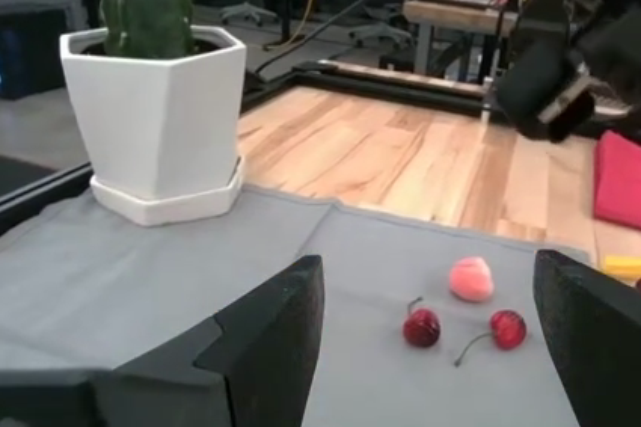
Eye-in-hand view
Suppose you drive the end effector forward by 71 mm. Would you still come up short of the red toy fruit at (423, 325)?
[A] Yes [B] No
[A] Yes
Distance from the jaw tips to the white pot at (154, 106) along the approach axis?
[A] 254 mm [B] 133 mm
[A] 254 mm
In this wrist-cam shot, is the white pot at (154, 106) right of the fingers?
[A] No [B] Yes
[A] No
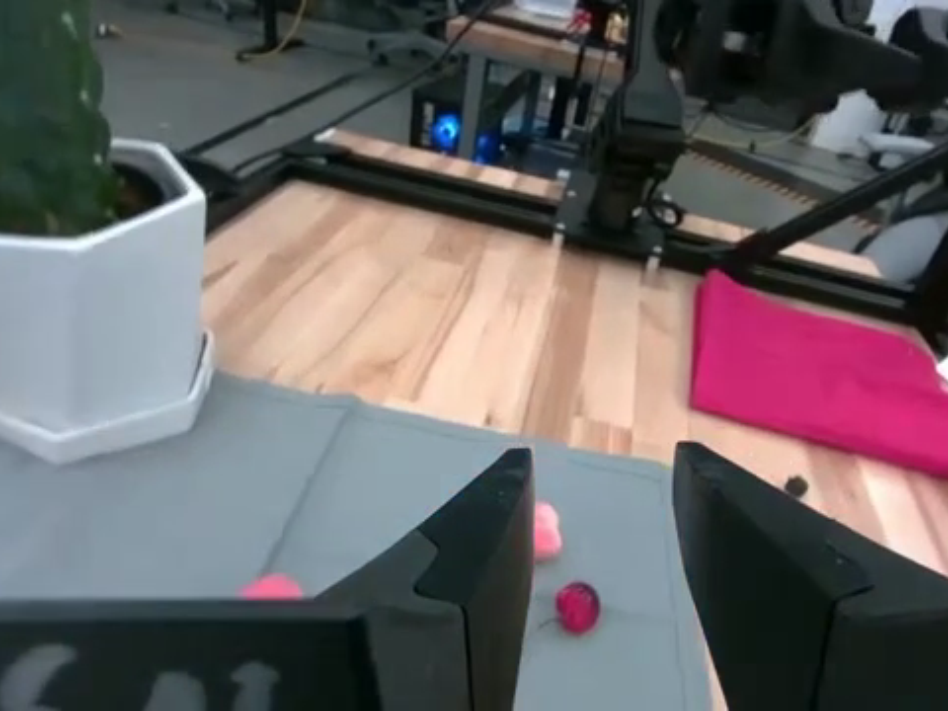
Suppose you drive the end effector forward by 88 mm. Would you still come up short of the red toy fruit at (577, 601)?
[A] No [B] Yes
[B] Yes
